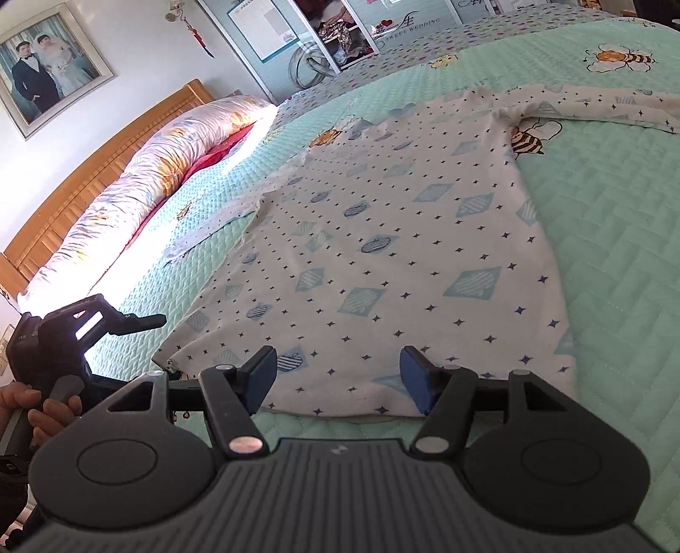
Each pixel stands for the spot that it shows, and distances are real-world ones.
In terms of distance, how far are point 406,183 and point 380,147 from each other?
0.12 metres

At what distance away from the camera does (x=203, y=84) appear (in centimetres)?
194.1

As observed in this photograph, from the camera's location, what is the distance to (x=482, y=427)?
0.11m

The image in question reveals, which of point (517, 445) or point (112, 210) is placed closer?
point (517, 445)

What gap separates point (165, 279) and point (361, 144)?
1.394 feet

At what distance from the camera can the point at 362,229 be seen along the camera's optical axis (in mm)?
276

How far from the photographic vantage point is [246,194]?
574 millimetres

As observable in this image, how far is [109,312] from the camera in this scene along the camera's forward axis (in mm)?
231

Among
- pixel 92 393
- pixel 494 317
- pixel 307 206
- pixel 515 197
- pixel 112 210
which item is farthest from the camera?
pixel 112 210

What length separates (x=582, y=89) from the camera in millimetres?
234

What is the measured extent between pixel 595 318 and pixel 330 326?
0.531 ft

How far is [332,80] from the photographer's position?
1.37 metres

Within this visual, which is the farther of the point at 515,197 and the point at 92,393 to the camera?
the point at 92,393

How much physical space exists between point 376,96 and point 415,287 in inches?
23.96

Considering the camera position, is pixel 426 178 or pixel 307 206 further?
pixel 307 206

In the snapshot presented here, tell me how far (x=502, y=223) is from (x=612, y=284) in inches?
3.36

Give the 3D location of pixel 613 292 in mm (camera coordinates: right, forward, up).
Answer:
(138, 118, -8)

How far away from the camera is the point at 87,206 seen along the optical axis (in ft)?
3.86

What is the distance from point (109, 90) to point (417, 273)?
2236mm

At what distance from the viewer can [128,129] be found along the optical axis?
4.439 ft

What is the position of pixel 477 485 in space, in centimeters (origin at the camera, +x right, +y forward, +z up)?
(2.4, 4.4, -3.7)

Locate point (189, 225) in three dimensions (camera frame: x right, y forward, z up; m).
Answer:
(-0.390, 0.740, 0.133)

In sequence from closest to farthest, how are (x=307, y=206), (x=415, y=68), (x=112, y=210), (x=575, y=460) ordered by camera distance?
(x=575, y=460) → (x=307, y=206) → (x=415, y=68) → (x=112, y=210)
